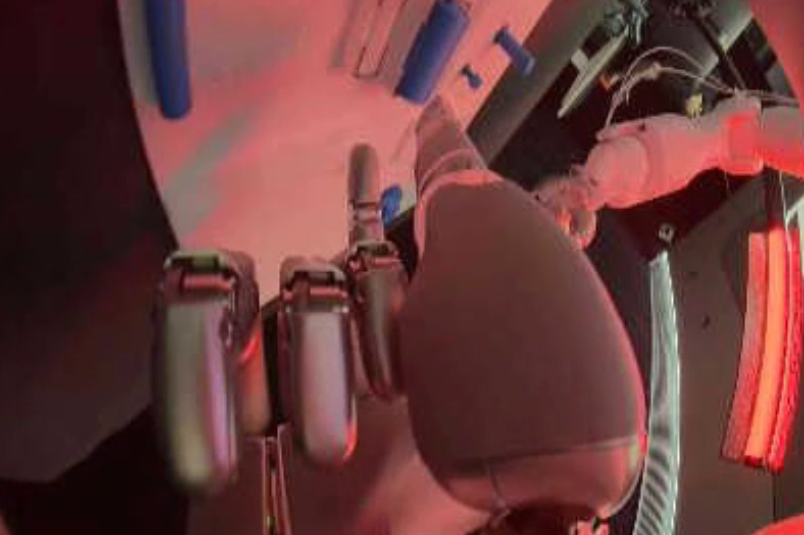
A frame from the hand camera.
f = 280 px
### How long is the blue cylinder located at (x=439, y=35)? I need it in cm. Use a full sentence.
Physically, the blue cylinder located at (x=439, y=35) is about 6.0cm in length.

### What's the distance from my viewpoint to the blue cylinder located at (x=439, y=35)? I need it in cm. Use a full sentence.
From the viewpoint of this photo, the blue cylinder located at (x=439, y=35) is 14.7cm away.

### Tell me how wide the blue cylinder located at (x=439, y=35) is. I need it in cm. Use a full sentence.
The span of the blue cylinder located at (x=439, y=35) from edge to edge is 2.3cm.

